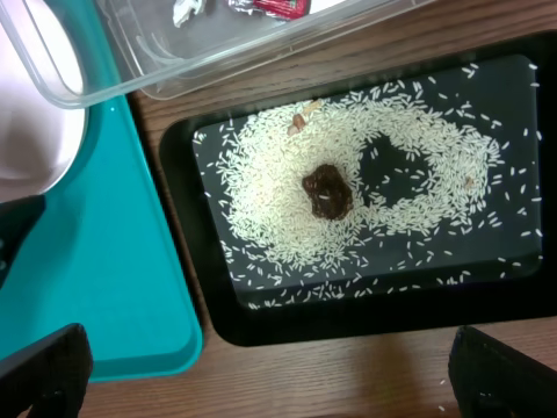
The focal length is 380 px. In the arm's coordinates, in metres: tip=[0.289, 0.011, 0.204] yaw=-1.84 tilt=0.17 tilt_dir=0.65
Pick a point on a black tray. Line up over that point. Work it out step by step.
Black tray: pixel (548, 286)
Spot straight below the gripper: (306, 168)
Gap right in the picture ~ 0.186 m
Gap up in the picture ~ -0.083 m
Picture right, in the arm's axes = (cos(yaw), sin(yaw)) = (cos(-1.84), sin(-1.84)) = (-0.266, -0.964)
Picture up, in the arm's axes = (-sin(yaw), cos(yaw)) = (0.964, -0.266)
Move = gap right * picture right + gap up * picture up = 0.186 * (-0.266, -0.964) + (-0.083) * (0.964, -0.266) = (-0.129, -0.157) m
New position = tip + move = (0.289, 0.011) + (-0.129, -0.157) = (0.160, -0.146) m
Distance to move = sqrt((-0.129)**2 + (-0.157)**2) = 0.203 m
Lined up already (within 0.02 m)? 0.203 >= 0.02, so no
